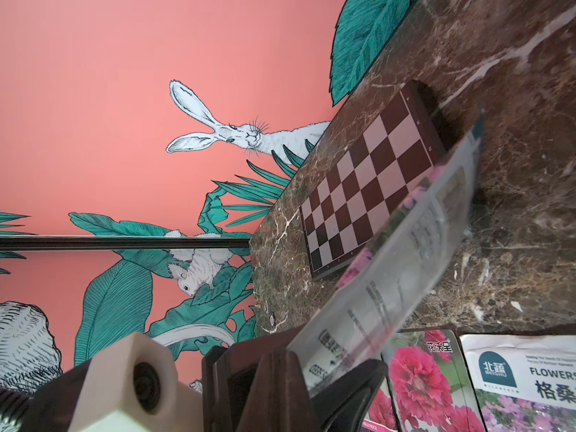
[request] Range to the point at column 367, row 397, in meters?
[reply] 0.133 meters
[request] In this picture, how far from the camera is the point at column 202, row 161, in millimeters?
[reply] 538 millimeters
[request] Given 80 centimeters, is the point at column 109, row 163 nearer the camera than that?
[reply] yes
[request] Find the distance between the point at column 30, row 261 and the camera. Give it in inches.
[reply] 26.6 inches
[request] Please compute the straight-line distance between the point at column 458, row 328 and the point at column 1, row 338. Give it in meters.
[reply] 1.001 meters
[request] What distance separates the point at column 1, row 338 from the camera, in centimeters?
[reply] 58.7 centimeters
